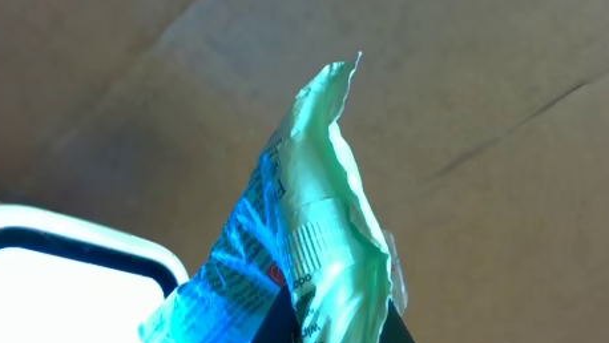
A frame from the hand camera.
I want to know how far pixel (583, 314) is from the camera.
approx. 0.301 metres

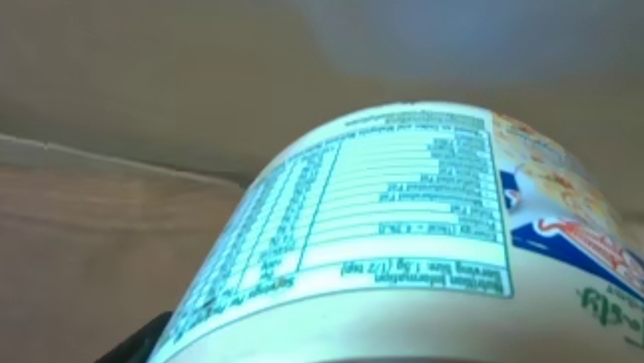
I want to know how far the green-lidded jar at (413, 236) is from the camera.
approx. 0.071 metres

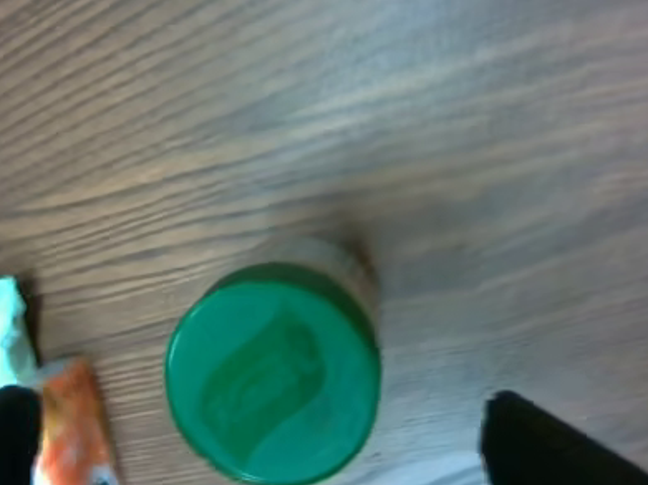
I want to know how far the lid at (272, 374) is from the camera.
approx. 0.136 metres

